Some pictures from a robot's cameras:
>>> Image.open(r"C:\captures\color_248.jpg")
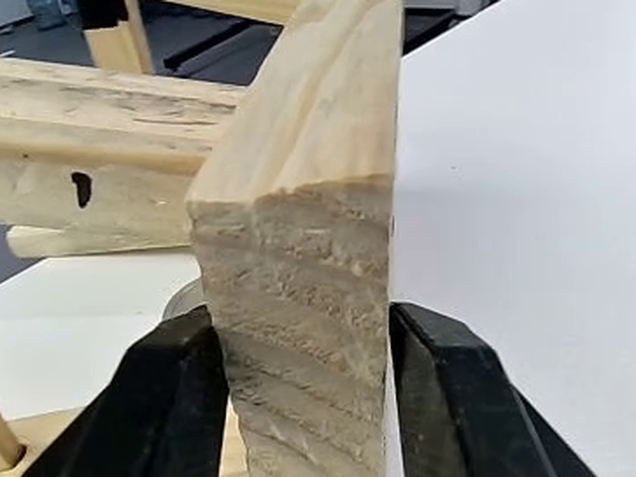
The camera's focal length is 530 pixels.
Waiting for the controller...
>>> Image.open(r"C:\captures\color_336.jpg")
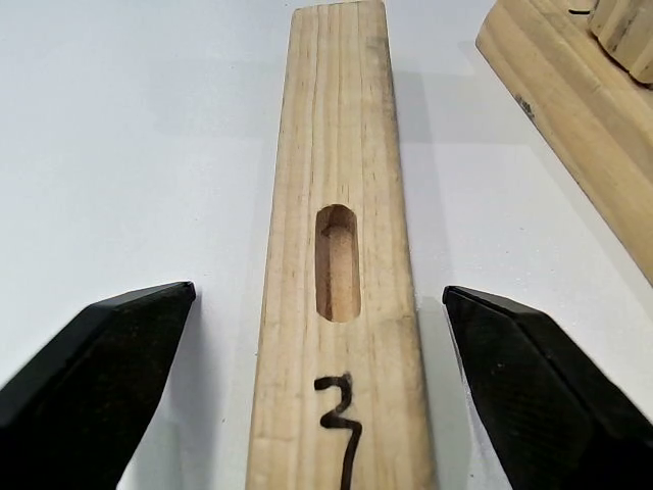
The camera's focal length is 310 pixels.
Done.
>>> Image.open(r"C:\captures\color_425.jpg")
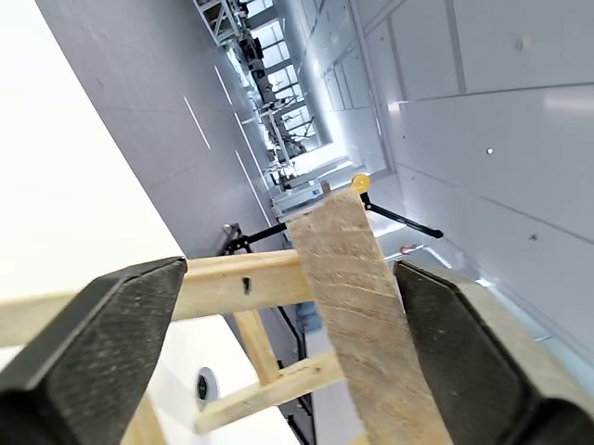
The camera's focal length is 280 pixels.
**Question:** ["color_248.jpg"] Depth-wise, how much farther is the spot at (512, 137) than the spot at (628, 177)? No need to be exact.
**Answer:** 59 millimeters

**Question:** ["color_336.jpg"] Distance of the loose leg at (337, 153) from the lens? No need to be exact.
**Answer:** 91 millimeters

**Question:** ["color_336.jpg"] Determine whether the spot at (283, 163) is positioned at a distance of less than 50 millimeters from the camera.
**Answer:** no

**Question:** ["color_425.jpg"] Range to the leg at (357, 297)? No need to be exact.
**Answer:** 92 millimeters

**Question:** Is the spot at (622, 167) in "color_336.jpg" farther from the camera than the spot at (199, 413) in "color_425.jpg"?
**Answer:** no

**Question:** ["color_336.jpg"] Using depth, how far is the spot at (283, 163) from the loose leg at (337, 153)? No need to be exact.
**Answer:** 16 millimeters

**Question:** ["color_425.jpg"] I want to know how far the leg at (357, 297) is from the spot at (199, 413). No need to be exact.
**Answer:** 339 millimeters

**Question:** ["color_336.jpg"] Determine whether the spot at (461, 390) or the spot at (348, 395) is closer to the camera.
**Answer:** the spot at (348, 395)

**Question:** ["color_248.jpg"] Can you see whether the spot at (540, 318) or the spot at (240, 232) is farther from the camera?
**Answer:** the spot at (540, 318)

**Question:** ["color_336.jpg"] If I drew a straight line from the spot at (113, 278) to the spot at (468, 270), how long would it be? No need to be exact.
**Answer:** 117 millimeters

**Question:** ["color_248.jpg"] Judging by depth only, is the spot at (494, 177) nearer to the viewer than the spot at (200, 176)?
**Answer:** no

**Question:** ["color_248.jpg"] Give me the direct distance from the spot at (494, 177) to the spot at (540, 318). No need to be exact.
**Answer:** 119 millimeters

